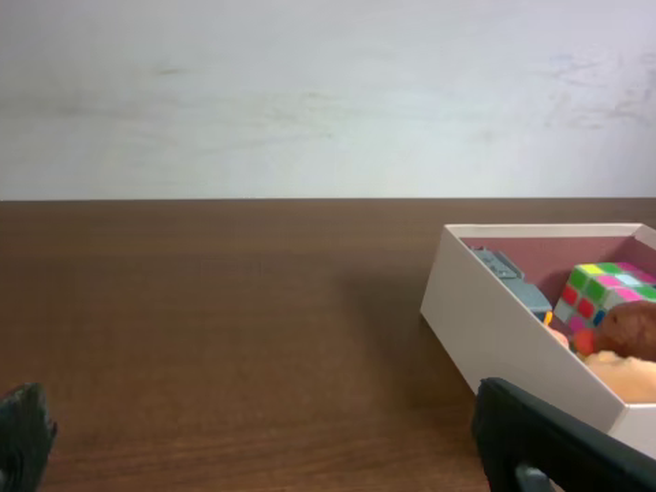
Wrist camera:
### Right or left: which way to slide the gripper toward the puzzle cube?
right

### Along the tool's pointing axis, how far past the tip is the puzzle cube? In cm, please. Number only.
24.9

